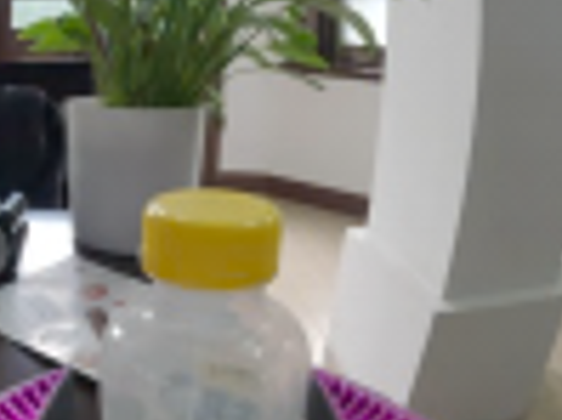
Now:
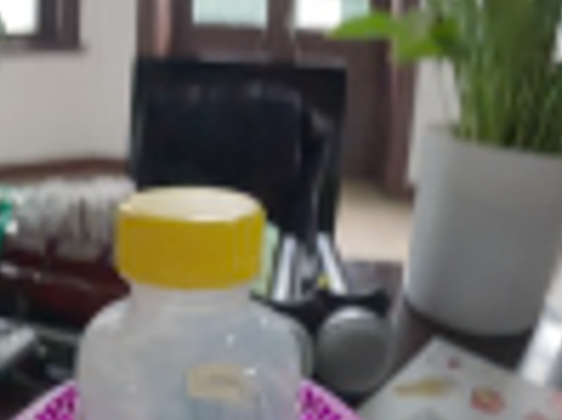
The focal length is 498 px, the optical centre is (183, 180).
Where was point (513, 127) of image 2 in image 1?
[140, 89]
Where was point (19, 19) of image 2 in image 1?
out of view
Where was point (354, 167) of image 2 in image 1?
hidden
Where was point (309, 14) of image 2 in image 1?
hidden
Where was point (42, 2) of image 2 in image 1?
out of view
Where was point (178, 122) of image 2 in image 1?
out of view
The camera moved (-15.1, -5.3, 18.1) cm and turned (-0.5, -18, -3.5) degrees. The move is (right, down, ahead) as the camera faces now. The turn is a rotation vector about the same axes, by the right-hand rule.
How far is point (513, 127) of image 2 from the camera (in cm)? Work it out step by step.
Match in image 1: (140, 89)
Lens distortion: too large to triangulate
Depth ≈ 34.7 cm
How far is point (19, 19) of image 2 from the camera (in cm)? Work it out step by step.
Match in image 1: out of view, so can't triangulate
Depth ≈ 325.8 cm
